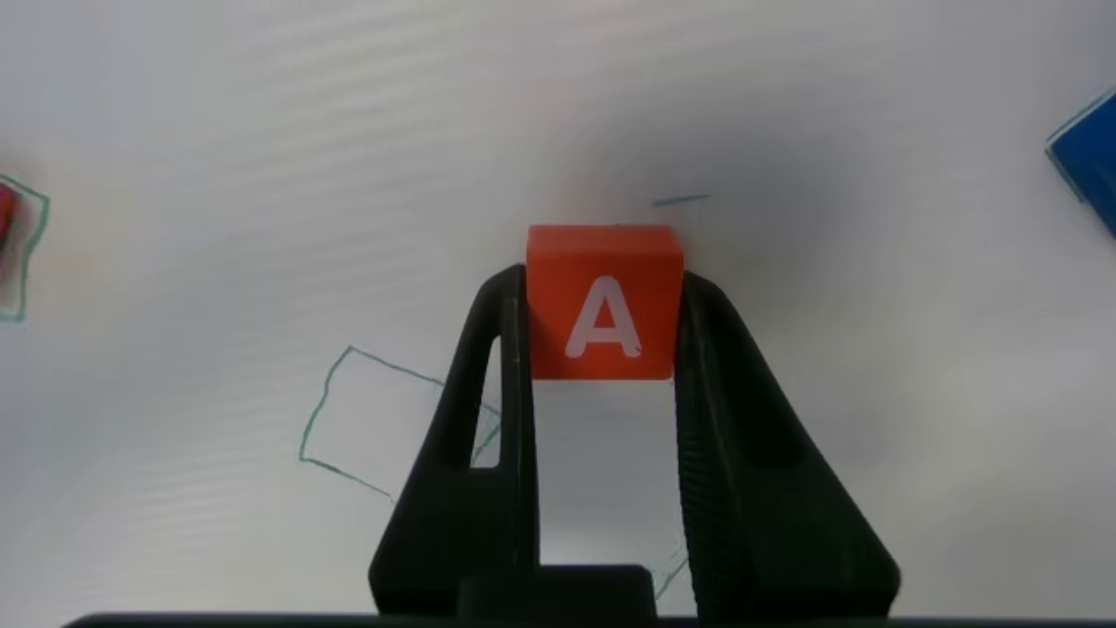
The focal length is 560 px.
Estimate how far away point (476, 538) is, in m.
0.07
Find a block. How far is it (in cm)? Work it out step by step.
Position in the image: (602, 269)
Edges: (605, 225), (605, 379)
Span in pixels = 379 - 225 = 154 px
Real span: about 3.1 cm
Distance = focal length * real span / span in pixels = 560 * 3.1 / 154 = 11.3 cm
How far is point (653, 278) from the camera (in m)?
0.11
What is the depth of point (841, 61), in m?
0.09
